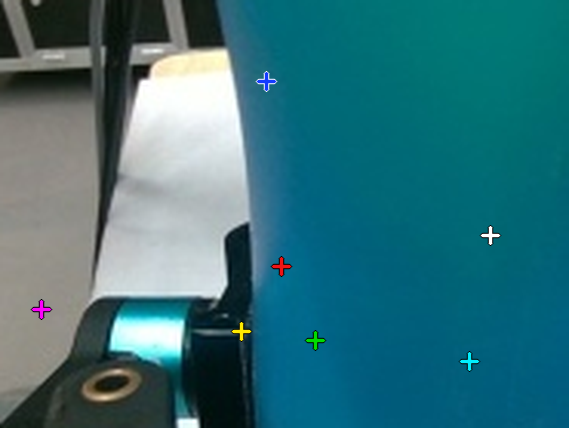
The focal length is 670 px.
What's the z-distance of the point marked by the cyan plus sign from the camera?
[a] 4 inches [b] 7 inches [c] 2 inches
c
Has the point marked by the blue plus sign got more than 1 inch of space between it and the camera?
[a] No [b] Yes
b
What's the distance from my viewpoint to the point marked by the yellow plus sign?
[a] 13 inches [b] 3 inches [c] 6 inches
b
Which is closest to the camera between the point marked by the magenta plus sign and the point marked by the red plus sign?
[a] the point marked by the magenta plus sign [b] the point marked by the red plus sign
b
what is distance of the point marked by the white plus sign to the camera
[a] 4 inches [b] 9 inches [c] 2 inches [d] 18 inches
c
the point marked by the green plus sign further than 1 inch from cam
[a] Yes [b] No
a
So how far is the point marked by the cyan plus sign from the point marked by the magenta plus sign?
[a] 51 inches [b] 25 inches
a
